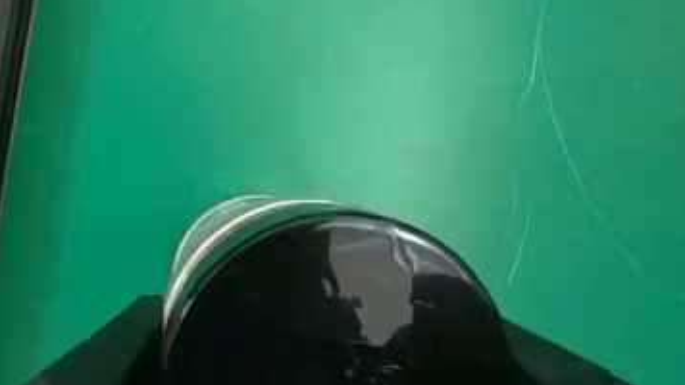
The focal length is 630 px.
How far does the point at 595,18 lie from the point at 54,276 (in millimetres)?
182

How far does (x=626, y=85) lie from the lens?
8.38 inches

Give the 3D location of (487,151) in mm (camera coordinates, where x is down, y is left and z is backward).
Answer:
(-13, -44, -201)

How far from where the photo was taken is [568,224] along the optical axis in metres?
0.208

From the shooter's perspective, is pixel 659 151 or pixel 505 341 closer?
pixel 505 341

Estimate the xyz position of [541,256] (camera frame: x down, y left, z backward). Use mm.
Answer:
(20, -61, -205)

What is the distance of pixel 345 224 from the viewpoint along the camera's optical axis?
3.07 inches

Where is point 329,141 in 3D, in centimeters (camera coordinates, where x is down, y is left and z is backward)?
(-1.5, 0.4, -18.7)

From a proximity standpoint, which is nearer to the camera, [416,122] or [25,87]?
[25,87]

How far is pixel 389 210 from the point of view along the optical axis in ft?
0.631

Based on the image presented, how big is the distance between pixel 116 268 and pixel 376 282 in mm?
116

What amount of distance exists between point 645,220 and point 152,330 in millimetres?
178

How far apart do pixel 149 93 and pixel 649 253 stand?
16.5cm

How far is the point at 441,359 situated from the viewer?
7.8cm

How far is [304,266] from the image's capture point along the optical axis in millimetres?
76

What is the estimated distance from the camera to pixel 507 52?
20.2 cm

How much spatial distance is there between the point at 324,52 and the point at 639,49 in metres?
0.102

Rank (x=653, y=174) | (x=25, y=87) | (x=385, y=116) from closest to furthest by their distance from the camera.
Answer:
(x=25, y=87)
(x=385, y=116)
(x=653, y=174)

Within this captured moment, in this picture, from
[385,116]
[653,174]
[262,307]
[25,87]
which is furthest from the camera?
[653,174]

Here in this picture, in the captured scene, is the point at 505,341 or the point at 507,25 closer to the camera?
the point at 505,341

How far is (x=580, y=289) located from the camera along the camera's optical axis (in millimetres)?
209

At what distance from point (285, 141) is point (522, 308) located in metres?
0.091

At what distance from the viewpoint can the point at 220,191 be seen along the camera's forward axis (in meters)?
0.179
